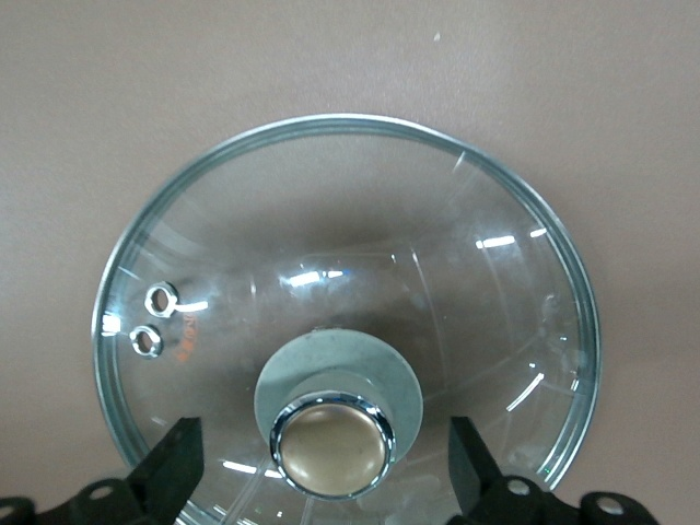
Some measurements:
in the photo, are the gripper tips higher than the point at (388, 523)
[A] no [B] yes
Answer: B
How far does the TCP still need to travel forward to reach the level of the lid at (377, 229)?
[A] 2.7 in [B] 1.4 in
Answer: B
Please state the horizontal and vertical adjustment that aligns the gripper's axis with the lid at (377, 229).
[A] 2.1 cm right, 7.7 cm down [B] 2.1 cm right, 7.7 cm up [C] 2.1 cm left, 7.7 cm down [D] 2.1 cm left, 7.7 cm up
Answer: B
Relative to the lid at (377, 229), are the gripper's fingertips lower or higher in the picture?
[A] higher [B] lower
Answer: B
